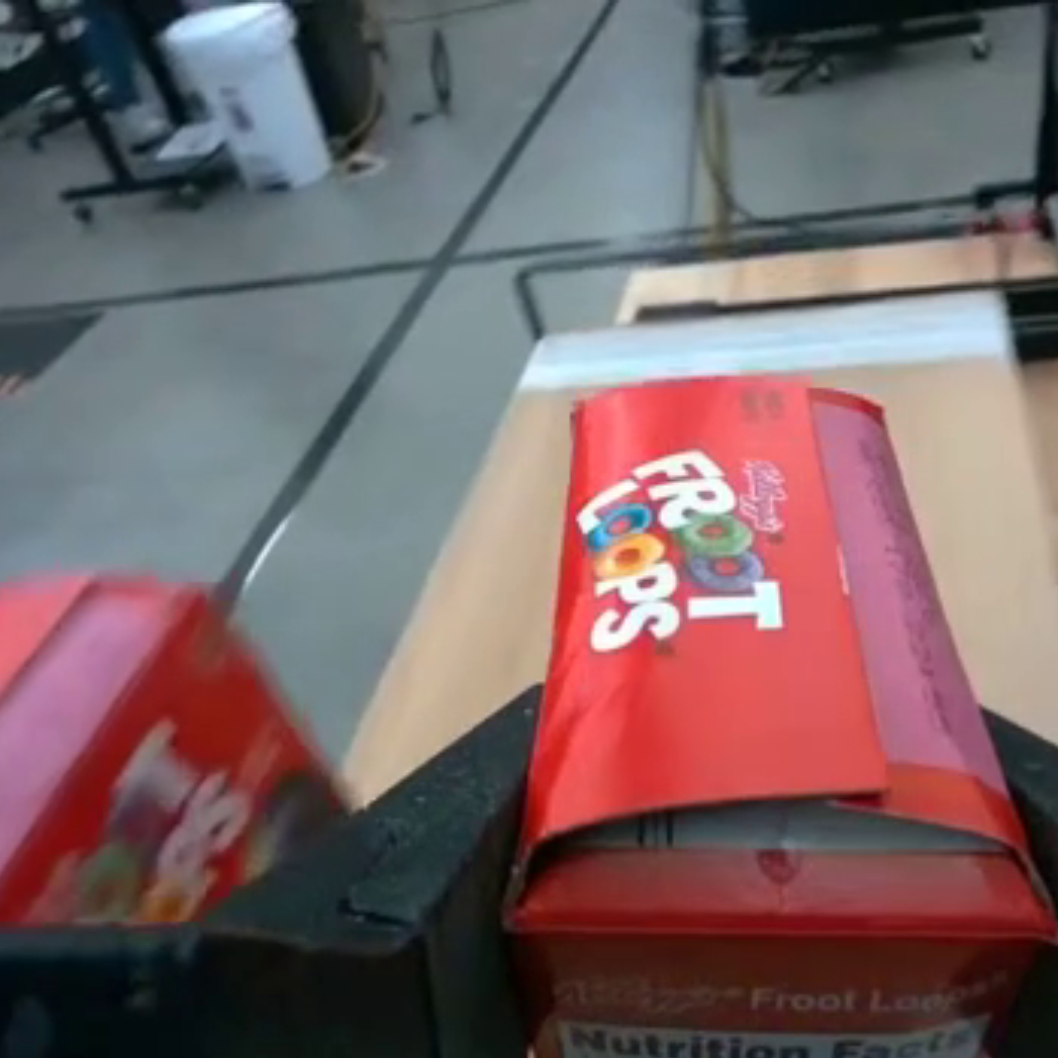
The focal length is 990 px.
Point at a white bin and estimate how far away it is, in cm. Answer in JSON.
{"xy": [274, 165], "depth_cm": 368.9}
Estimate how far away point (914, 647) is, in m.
0.09
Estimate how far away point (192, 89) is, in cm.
364.1
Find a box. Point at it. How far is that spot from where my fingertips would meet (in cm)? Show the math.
Where the fingertips would meet: at (742, 726), depth ≈ 11.0 cm
Box: at (780, 914), depth ≈ 7.0 cm
Ahead = object depth − fingertip depth = 7.0 − 11.0 = -4.0 cm
Right of the fingertips ≈ -0.1 cm
Down from the fingertips ≈ 0.7 cm
Straight-line distance = √(ahead² + right² + down²) = √((-4.0)² + (-0.1)² + 0.7²) = 4.1 cm
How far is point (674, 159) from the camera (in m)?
3.30
